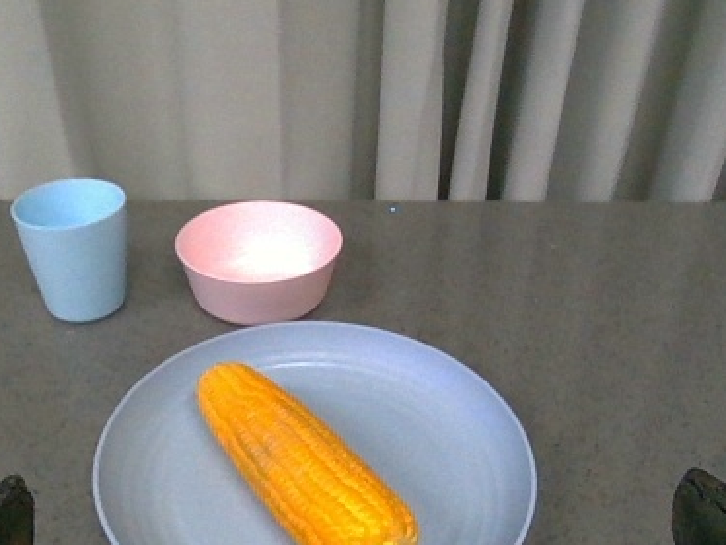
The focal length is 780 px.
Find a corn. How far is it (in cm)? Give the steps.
Location: (327, 497)
Edge pixels: (269, 507), (340, 438)
Apparent size = √((340 - 269)² + (507 - 438)²) = 99 px
True size ≈ 4.8 cm
Distance = focal length · true size / apparent size = 780 · 4.8 / 99 = 37.8 cm
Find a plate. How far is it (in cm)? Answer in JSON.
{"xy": [431, 427], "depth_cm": 45.2}
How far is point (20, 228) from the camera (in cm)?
51.8
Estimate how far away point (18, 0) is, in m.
0.625
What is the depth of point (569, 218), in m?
0.704
